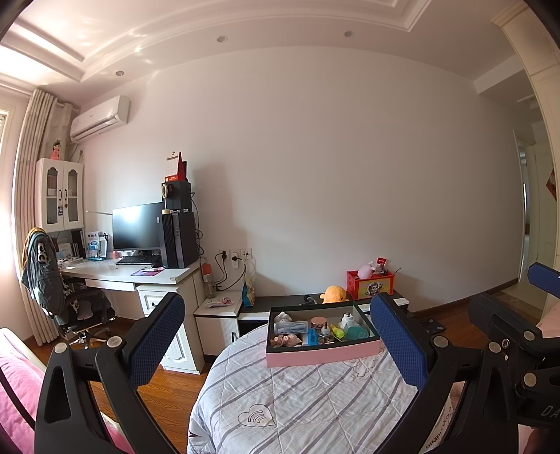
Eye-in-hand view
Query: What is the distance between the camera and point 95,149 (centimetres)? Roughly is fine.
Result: Roughly 162 centimetres from the viewpoint.
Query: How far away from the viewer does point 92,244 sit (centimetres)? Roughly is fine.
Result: 162 centimetres, roughly.
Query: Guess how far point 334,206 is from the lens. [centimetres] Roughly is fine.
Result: That's 163 centimetres.
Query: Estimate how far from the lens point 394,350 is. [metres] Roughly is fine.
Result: Close to 0.08 metres.
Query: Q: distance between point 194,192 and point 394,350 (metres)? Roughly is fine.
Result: Close to 1.74 metres.
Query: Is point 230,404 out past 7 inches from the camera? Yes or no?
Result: yes
